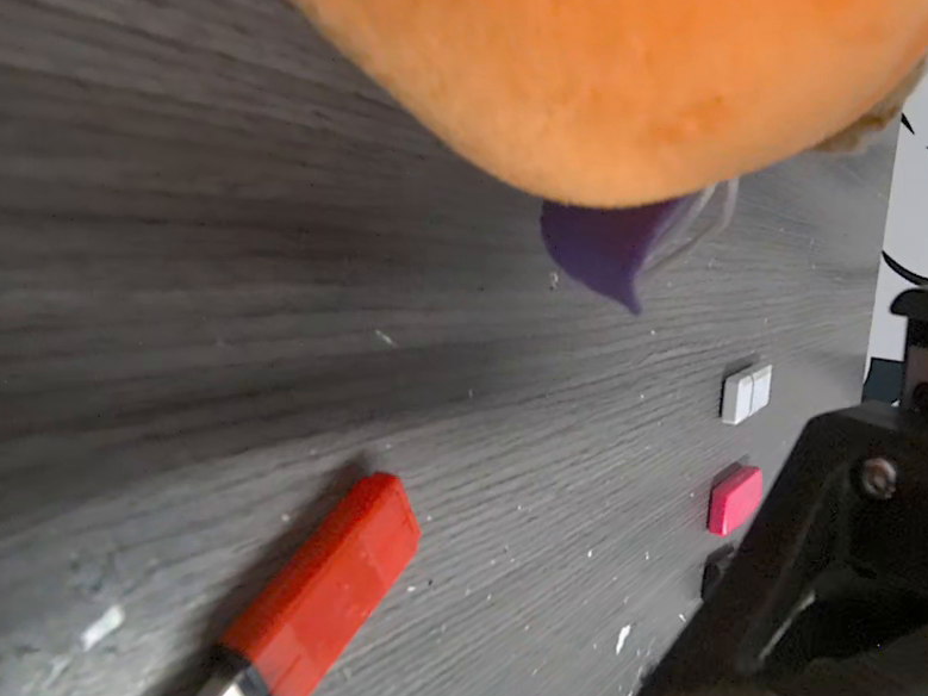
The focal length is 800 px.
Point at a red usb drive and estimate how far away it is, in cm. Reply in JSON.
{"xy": [300, 622], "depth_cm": 12.3}
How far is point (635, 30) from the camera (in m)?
0.076
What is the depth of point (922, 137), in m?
0.747
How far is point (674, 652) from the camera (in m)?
0.104
